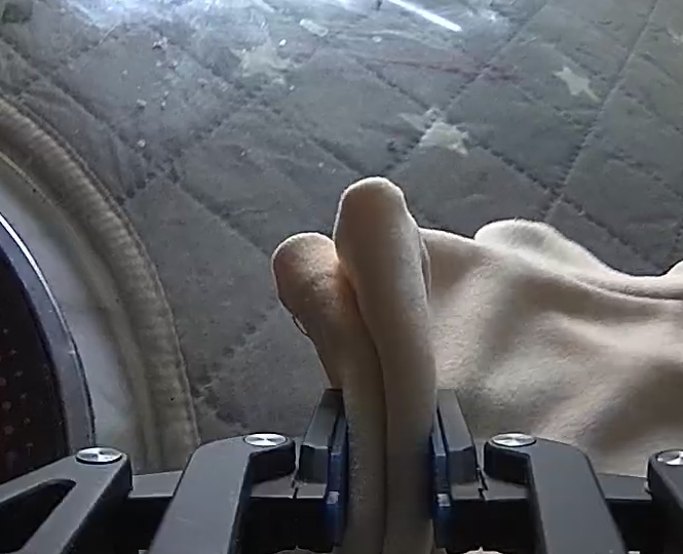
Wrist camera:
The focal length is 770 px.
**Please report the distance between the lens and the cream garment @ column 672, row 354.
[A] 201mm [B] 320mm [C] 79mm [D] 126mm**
A

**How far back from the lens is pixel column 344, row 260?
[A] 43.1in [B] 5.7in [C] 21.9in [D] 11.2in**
B

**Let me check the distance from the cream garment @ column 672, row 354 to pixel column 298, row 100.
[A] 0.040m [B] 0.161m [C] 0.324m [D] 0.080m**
B

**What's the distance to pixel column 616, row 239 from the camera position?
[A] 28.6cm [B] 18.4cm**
A

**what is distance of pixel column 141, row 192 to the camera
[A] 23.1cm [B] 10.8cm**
A

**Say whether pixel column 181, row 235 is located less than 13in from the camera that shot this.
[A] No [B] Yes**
B

